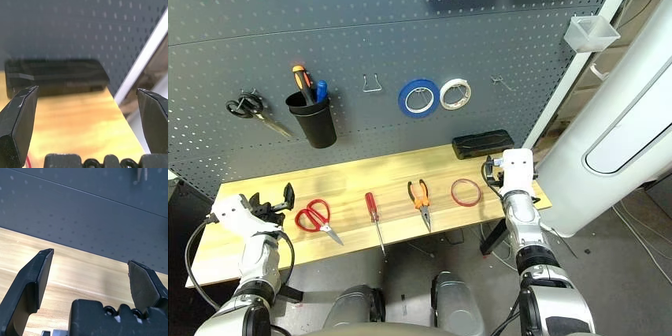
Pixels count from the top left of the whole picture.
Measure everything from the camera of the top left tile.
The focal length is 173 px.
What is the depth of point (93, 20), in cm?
33.1
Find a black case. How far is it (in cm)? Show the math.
Pixel: (54, 77)
Endpoints: (5, 79), (107, 74)
Apparent size = sqrt((107 - 5)**2 + (79 - 74)**2) = 102 px
Real size ~ 19.9 cm
Distance from the camera = focal length * real size / apparent size = 173 * 19.9 / 102 = 33.8 cm
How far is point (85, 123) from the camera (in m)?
0.299
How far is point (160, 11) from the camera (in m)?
0.372
